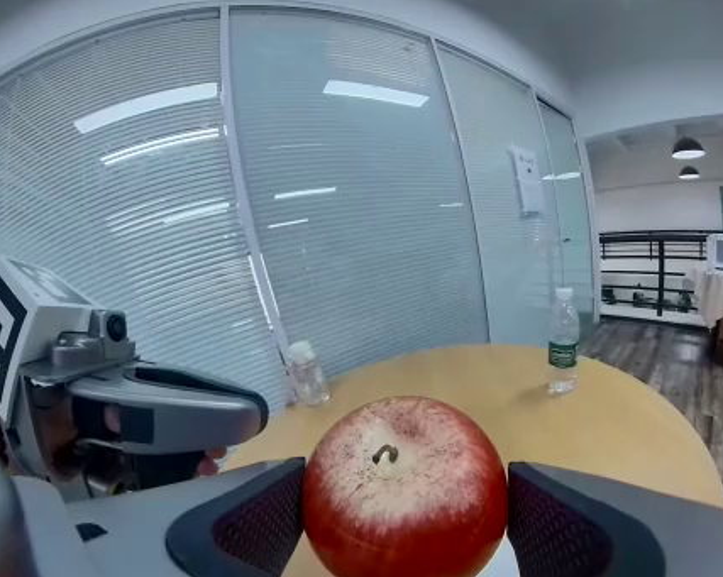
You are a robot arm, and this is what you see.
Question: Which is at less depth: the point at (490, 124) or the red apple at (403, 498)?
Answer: the red apple at (403, 498)

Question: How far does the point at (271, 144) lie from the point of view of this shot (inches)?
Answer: 35 inches

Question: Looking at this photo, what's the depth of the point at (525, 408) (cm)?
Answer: 41 centimetres

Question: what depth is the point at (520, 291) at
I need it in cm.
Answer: 147 centimetres

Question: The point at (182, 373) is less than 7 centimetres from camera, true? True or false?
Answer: false

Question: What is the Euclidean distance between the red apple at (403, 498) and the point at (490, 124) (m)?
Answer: 1.85 metres

